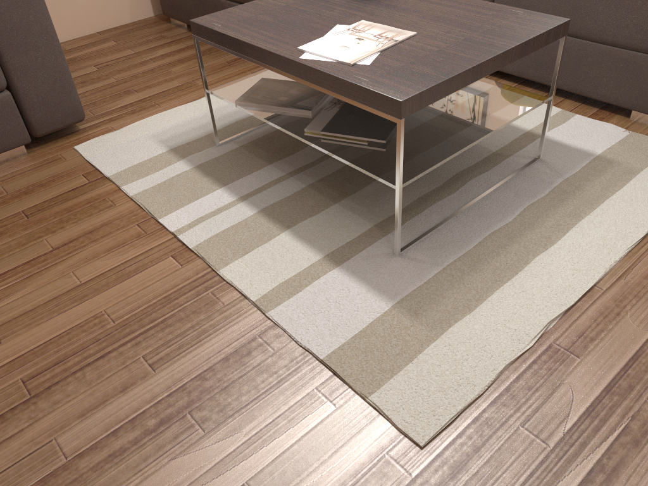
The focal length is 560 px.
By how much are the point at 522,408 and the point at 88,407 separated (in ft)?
3.66

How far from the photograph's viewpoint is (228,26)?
2092mm

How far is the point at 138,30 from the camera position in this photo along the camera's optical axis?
392 cm

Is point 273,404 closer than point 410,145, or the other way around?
point 273,404

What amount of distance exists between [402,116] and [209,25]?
985 mm

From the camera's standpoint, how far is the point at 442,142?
191 cm

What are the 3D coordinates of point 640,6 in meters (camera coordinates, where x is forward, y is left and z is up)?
(2.23, -1.25, 0.94)

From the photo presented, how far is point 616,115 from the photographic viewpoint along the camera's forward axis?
253 centimetres

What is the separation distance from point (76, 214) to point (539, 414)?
1776 mm

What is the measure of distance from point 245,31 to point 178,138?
0.75 metres

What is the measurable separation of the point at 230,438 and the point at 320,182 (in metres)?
1.14

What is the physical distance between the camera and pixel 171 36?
3.77 meters

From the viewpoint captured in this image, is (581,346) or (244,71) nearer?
(581,346)

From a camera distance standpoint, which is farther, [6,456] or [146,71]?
[146,71]

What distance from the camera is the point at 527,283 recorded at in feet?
5.67

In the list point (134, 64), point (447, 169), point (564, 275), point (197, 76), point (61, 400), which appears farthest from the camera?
point (134, 64)

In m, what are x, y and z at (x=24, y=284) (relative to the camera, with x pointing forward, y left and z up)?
(1.88, 1.00, -0.14)

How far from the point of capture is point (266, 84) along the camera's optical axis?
2.34 m

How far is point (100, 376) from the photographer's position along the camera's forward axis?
5.10 feet

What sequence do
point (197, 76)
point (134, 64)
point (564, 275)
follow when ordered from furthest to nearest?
point (134, 64) → point (197, 76) → point (564, 275)

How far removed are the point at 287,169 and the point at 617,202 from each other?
1.26m

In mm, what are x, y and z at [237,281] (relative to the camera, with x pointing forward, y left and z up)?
(1809, 279, -125)

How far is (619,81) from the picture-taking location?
2433mm
